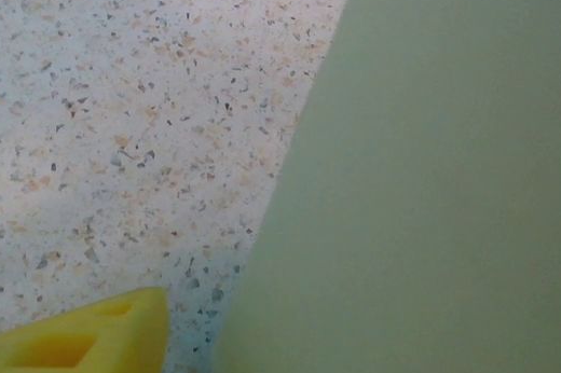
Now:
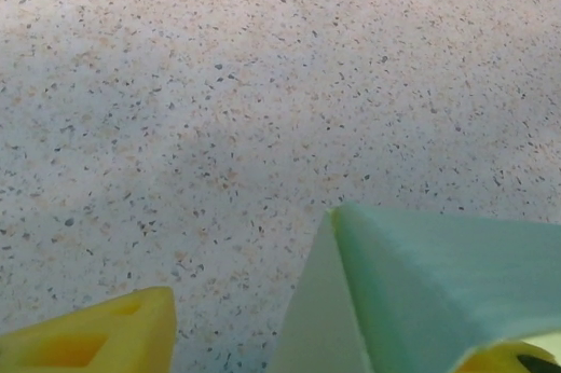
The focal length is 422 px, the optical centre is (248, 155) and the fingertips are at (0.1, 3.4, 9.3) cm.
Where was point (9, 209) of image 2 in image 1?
out of view
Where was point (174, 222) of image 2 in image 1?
[113, 99]
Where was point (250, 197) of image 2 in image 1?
[213, 68]
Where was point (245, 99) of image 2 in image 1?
out of view
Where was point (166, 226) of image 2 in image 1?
[102, 105]
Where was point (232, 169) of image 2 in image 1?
[188, 34]
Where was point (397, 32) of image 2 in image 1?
out of view
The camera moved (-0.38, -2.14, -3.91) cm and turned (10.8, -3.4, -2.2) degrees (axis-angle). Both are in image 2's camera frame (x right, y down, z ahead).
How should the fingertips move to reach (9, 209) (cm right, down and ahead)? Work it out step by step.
Same point in image 1: out of view, so can't triangulate
Depth by eye ~ 15.9 cm
Right of the camera = (x - centre x) * depth / focal length = (9 - 248) * 15.9 / 422 = -9.0 cm
Down from the camera = (y - centre y) * depth / focal length = (209 - 155) * 15.9 / 422 = 2.0 cm
Offset = (right, down, depth) - fingertips = (-9.0, 2.0, 15.9) - (0.1, 3.4, 9.3) = (-9.1, -1.4, 6.6) cm
Is that point where the fingertips would close? no
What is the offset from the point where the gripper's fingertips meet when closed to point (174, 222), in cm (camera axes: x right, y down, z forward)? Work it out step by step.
Same point in image 1: (113, 99)
Lens distortion: small
Without the rotation = (113, 99) rotated by (-10.8, 3.4, 2.2) degrees = (142, 175)
Parallax in y = 175 - 222 = -47 px
Pixels from centre = 175 - 155 = 20 px
Depth = (focal length * move down - pixels from centre * move ahead) / parallax = (422 * (-2.14) - 20 * (-3.91)) / (-47) = (-903.08 - (-78.2)) / (-47) = -824.88 / (-47) = 17.6 cm
Right of the camera = (x - centre x) * depth / focal length = (174 - 248) * 17.6 / 422 = -3.1 cm
Down from the camera = (y - centre y) * depth / focal length = (222 - 155) * 17.6 / 422 = 2.8 cm
Offset = (right, down, depth) - fingertips = (-3.1, 2.8, 17.6) - (0.1, 3.4, 9.3) = (-3.2, -0.6, 8.3) cm
Is that point where the fingertips would close? no
